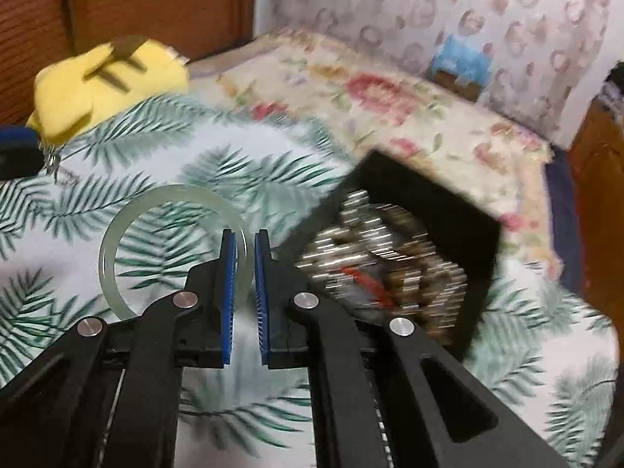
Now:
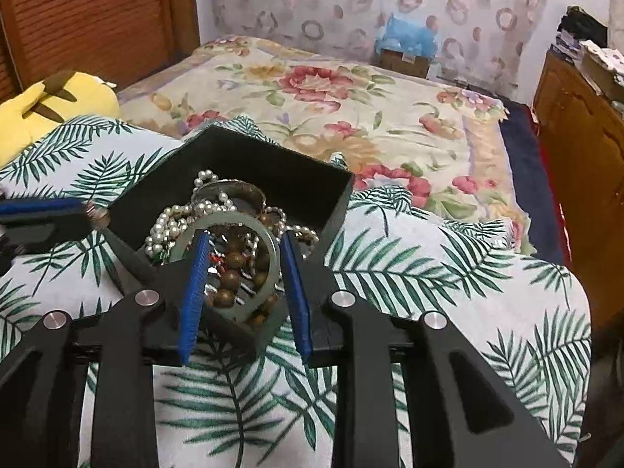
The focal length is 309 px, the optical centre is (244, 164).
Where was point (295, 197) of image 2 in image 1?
[444, 233]
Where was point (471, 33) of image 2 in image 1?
[525, 68]
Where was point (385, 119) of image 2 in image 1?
[445, 143]
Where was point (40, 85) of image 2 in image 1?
[107, 47]
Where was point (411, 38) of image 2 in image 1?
[467, 61]
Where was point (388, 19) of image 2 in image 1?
[447, 38]
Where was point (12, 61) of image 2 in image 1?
[71, 17]
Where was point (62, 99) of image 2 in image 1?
[130, 66]
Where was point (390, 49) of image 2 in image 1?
[446, 69]
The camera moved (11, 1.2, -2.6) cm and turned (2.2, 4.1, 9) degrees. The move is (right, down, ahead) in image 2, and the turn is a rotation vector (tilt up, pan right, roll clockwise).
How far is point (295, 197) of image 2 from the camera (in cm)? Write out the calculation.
In image 1: (444, 233)
Lens distortion: too large to triangulate
Estimated depth: about 23.4 cm
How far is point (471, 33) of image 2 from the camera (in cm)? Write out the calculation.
In image 1: (525, 68)
Lens distortion: too large to triangulate
Estimated depth: about 134.9 cm
